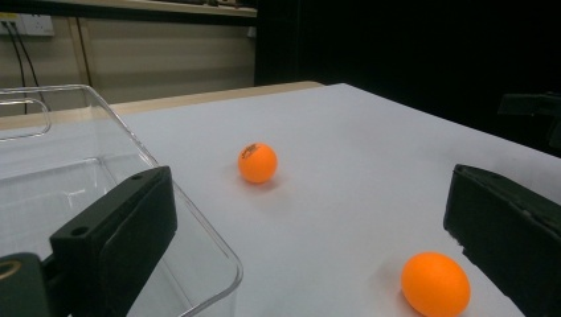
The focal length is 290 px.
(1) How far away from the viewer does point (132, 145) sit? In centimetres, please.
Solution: 18.5 centimetres
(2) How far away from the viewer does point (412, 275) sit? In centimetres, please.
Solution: 18.3 centimetres
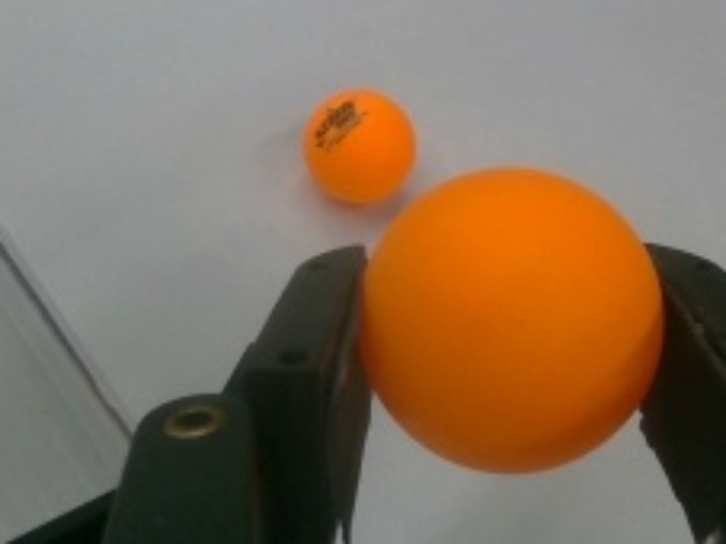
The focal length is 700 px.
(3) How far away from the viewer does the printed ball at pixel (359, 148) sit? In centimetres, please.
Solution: 23.3 centimetres
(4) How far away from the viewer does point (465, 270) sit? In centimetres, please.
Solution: 7.1 centimetres
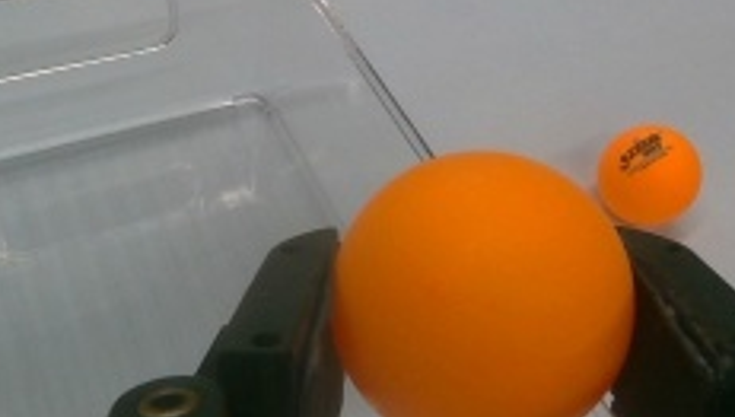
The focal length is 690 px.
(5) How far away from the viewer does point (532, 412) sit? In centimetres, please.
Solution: 7.1 centimetres
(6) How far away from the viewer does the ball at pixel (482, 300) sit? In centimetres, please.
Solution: 6.9 centimetres
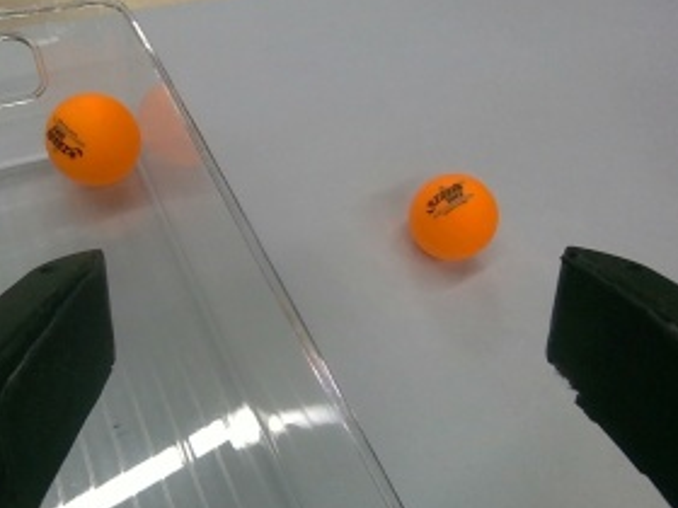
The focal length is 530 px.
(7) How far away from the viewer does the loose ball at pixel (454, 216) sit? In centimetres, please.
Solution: 23.5 centimetres
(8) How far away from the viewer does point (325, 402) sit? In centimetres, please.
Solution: 13.3 centimetres
